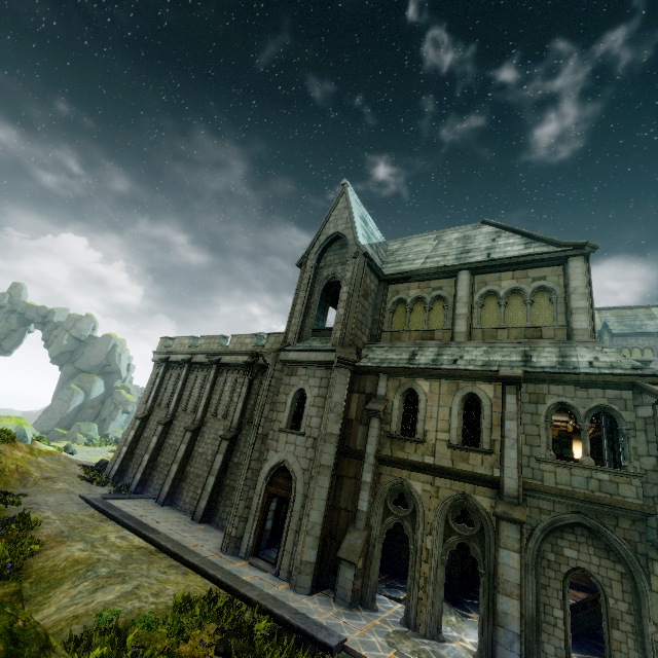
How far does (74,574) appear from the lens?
10.4 metres

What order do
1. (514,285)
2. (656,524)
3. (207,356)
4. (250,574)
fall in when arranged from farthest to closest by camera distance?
(207,356)
(514,285)
(250,574)
(656,524)

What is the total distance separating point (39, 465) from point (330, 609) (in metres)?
19.6

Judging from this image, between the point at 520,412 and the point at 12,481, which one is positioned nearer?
the point at 520,412

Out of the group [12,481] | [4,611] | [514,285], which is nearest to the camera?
[4,611]

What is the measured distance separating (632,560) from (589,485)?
1.81 m

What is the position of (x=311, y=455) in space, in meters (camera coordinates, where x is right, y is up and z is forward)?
(-0.74, -5.23, 13.55)

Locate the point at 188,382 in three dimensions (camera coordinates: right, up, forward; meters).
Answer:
(-10.04, -3.86, 23.55)

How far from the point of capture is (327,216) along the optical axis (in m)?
18.8

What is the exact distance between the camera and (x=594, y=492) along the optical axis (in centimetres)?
933

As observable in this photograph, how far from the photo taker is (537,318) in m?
23.3

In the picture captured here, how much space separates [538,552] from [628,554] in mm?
2100

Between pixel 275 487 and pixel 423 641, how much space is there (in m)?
7.06

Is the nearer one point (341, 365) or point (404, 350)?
point (341, 365)

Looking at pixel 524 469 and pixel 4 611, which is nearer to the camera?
pixel 4 611

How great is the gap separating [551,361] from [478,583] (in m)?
12.6

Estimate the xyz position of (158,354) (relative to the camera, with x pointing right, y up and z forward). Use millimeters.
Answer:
(-13859, -2052, 26797)

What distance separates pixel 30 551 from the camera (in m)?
11.0

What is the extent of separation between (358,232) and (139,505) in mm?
18752

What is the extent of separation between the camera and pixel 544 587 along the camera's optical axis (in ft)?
30.6

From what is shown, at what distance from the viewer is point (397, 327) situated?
99.0 ft

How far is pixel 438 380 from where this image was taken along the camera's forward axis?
1293 cm

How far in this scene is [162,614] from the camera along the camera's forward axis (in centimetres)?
801
